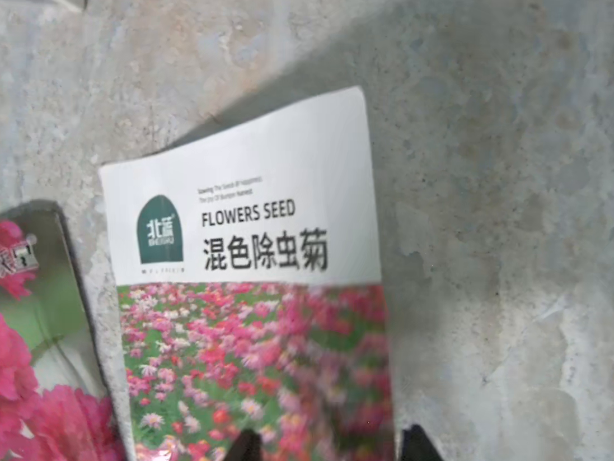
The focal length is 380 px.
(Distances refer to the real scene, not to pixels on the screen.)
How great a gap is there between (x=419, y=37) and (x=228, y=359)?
0.13 meters

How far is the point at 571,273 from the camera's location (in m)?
0.12

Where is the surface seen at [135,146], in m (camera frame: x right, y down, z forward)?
(-0.063, -0.029, 0.143)

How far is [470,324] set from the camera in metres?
0.13

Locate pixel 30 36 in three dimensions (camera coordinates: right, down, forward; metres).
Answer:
(-0.104, -0.068, 0.146)

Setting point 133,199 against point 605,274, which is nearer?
point 605,274

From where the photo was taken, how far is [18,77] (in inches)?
5.83

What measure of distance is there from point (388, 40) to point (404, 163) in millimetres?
39

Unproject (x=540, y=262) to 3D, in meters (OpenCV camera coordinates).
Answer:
(0.079, 0.010, 0.124)

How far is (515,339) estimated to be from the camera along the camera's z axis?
12.7 cm

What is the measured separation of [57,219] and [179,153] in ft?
0.18

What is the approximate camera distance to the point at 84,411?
15.3cm

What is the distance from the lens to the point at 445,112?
0.12 meters

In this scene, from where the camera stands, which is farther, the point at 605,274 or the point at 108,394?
the point at 108,394

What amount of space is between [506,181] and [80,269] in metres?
0.16

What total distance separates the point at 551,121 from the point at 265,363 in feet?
0.41

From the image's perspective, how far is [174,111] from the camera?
0.458 feet

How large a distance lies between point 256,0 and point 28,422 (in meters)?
0.18

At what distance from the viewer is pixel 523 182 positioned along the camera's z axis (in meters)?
0.12

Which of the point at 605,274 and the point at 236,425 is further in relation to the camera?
the point at 236,425

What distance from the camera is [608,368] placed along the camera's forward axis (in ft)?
0.41
